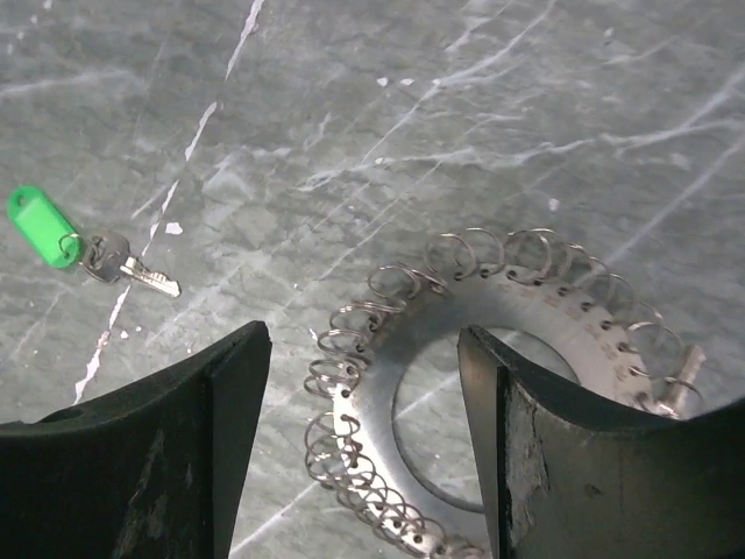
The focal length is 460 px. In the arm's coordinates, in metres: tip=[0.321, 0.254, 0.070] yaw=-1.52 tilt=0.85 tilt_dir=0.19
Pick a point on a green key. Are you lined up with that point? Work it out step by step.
Green key: at (37, 218)
Going straight down, the gripper lands at: (394, 307)
Gap right in the picture ≈ -0.181 m
Gap up in the picture ≈ 0.040 m
Picture right, in the arm's axes = (cos(yaw), sin(yaw)) = (cos(-1.52), sin(-1.52)) = (0.051, -0.999)
Picture up, in the arm's axes = (-sin(yaw), cos(yaw)) = (0.999, 0.051)
Move = gap right × picture right + gap up × picture up = -0.181 × (0.051, -0.999) + 0.040 × (0.999, 0.051) = (0.031, 0.183) m
New position = tip + move = (0.321, 0.254) + (0.031, 0.183) = (0.352, 0.437) m
Distance to move = √(0.031² + 0.183²) = 0.186 m
Lined up (within 0.02 m)? 0.186 ≥ 0.02, so no
